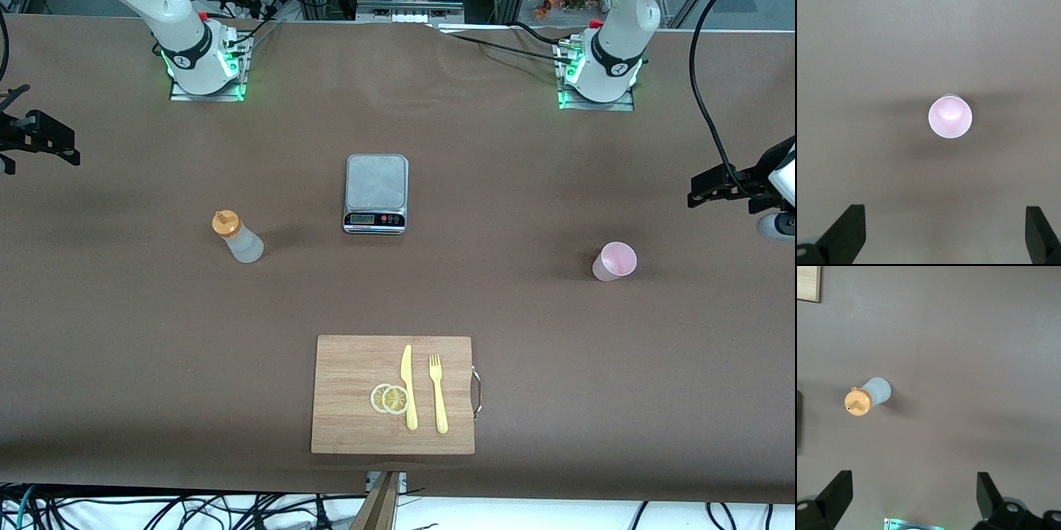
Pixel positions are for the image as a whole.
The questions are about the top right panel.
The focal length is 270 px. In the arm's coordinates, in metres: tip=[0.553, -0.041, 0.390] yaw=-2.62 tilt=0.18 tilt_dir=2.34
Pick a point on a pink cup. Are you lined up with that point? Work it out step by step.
Pink cup: pixel (950, 117)
Going straight down, the gripper lands at: (949, 88)
Gap right in the picture ≈ -0.002 m
Gap up in the picture ≈ -0.059 m
Picture right, in the arm's axes = (cos(yaw), sin(yaw)) = (cos(-2.62), sin(-2.62)) = (-0.867, -0.498)
Picture up, in the arm's axes = (-sin(yaw), cos(yaw)) = (0.498, -0.867)
Move = gap right × picture right + gap up × picture up = -0.002 × (-0.867, -0.498) + (-0.059) × (0.498, -0.867) = (-0.028, 0.052) m
New position = tip + move = (0.553, -0.041) + (-0.028, 0.052) = (0.525, 0.011) m
Length of the move = √((-0.028)² + 0.052²) = 0.059 m
Lined up (within 0.02 m)? 0.059 ≥ 0.02, so no
